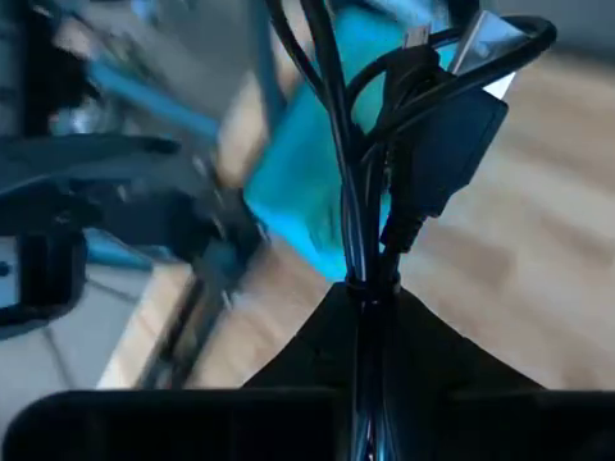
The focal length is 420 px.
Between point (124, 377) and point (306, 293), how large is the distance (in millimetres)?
365

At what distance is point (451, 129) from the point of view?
9.5 cm

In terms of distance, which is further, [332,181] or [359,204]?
[332,181]

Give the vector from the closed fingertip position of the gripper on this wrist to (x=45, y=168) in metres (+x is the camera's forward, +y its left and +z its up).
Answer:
(0.050, 0.114, 0.043)

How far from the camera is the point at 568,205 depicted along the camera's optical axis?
33.5cm

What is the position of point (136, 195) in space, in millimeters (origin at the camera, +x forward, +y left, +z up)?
(472, 187, 39)

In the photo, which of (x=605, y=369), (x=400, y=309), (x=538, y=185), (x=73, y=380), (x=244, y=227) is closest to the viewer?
(x=400, y=309)

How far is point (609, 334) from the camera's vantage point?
0.305 m

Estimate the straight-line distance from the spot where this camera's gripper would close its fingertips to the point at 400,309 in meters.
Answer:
0.024

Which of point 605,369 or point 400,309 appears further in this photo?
point 605,369

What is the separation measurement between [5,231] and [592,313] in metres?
0.379

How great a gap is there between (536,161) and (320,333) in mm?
356

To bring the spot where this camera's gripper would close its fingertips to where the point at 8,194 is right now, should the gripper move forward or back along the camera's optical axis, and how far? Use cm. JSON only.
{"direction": "forward", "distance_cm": 5.4}

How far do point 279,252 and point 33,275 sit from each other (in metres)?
0.364

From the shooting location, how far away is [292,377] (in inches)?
2.37

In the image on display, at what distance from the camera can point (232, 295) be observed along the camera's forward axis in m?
0.573

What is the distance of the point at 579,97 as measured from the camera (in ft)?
1.120

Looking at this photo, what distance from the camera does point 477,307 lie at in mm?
370

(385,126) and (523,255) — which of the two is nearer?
(385,126)

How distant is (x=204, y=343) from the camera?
594mm

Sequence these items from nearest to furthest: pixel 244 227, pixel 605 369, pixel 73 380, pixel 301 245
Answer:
pixel 605 369 → pixel 301 245 → pixel 244 227 → pixel 73 380

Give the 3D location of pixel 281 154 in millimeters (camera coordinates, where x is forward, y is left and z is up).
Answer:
(436, 26, 79)

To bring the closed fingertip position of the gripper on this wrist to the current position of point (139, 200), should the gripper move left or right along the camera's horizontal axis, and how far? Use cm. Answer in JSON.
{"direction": "left", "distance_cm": 20.4}

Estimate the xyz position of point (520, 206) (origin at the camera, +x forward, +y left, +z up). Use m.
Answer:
(0.359, -0.192, 0.021)

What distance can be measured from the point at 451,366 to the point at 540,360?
1.096ft

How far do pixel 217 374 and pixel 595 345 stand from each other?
44.6 cm

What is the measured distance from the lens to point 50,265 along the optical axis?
0.178m
